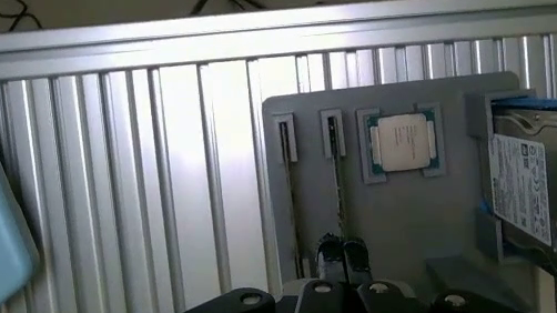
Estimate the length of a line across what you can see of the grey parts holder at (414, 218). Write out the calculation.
Real size ≈ 16.9 cm
Edges: (270, 201), (480, 180)
Size in the image = √((480 - 270)² + (201 - 180)²) = 211 px
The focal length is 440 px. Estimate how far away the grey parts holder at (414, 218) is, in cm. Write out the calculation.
Depth = focal length · real size / size in the image = 440 · 16.9 / 211 = 35.2 cm
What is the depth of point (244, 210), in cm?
35.6
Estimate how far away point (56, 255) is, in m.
0.35
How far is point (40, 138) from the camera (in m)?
0.35
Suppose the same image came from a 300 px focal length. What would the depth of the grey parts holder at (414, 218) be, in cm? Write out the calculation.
Depth = focal length · real size / size in the image = 300 · 16.9 / 211 = 24.0 cm
